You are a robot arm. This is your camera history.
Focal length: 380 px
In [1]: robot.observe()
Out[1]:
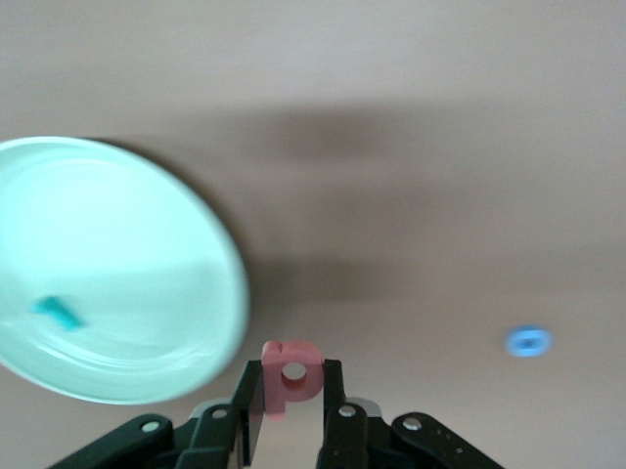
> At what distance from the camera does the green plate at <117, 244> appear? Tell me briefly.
Roughly 10.1 inches.
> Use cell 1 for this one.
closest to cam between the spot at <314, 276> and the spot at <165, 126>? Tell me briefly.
Should be the spot at <165, 126>.
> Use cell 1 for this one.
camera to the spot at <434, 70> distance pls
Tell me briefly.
Estimated at 8.4 inches.
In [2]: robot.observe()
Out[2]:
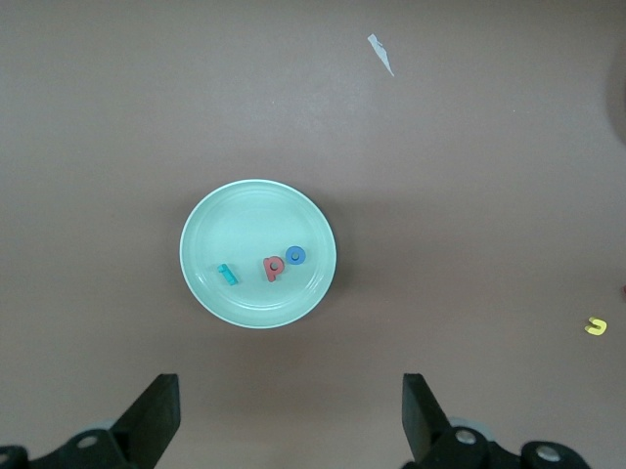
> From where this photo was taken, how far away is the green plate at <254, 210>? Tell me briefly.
It's about 19.3 inches away.
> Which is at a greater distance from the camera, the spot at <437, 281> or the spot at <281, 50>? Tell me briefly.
The spot at <437, 281>, by depth.
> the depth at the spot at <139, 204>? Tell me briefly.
19.2 inches.
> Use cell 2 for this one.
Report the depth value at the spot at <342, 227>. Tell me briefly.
It's roughly 19.8 inches from the lens.
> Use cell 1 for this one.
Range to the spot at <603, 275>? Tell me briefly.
The camera is 10.3 inches from the spot at <603, 275>.
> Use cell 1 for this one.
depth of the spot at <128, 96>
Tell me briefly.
Looks like 8.8 inches.
